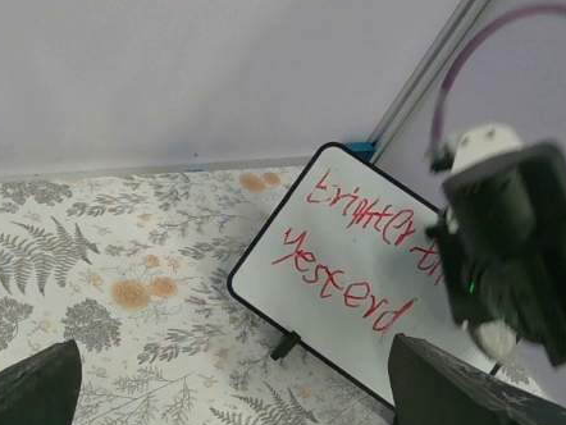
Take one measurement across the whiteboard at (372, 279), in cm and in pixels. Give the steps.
Actual size ≈ 28.8 cm
Edge pixels: (275, 210), (493, 364)
Size in the image = sqrt((493 - 275)^2 + (364 - 210)^2) = 267 px
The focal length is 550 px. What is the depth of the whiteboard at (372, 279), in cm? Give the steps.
Depth = focal length * actual size / size in the image = 550 * 28.8 / 267 = 59.3 cm
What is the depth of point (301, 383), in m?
0.602
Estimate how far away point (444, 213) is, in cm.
43.2
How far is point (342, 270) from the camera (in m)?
0.608
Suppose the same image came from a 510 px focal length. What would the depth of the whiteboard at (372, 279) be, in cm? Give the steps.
Depth = focal length * actual size / size in the image = 510 * 28.8 / 267 = 55.0 cm
